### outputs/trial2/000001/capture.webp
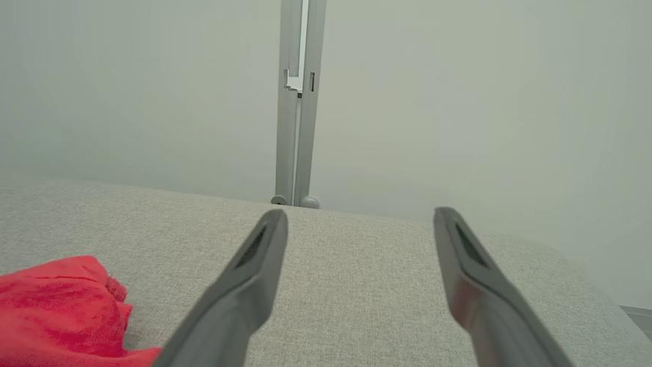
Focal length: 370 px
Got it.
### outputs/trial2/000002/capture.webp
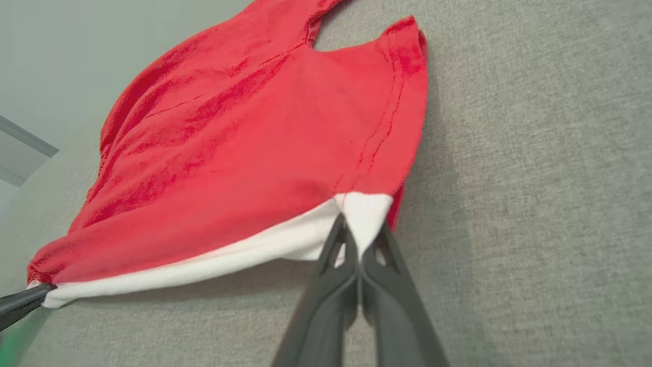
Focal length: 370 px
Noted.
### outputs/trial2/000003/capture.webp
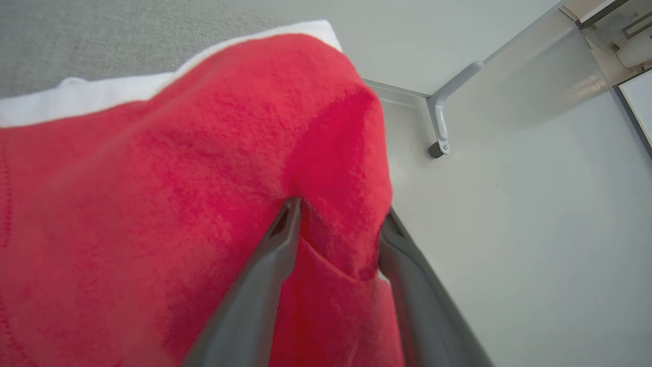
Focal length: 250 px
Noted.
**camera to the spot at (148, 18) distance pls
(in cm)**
approx. 17.2 centimeters

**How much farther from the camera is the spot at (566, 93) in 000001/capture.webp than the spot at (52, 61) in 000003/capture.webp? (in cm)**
53.7 centimeters

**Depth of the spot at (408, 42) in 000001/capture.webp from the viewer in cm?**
approx. 66.7 centimeters

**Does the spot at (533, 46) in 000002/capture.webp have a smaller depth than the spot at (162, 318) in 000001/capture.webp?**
yes

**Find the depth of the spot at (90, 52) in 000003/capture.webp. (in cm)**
approx. 14.4 centimeters

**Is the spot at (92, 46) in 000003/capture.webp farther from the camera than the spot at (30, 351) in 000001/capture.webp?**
no

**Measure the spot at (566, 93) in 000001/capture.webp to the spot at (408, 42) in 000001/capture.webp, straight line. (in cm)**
approx. 32.0 centimeters

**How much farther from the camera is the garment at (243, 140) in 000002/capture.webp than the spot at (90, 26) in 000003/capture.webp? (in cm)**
8.5 centimeters

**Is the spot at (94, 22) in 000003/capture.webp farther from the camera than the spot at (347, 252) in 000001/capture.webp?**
no

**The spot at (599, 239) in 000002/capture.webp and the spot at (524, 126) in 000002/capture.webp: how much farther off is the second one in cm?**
approx. 3.4 centimeters

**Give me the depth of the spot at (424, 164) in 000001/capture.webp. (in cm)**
approx. 75.5 centimeters

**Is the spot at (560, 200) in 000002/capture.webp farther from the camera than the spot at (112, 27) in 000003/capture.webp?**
no

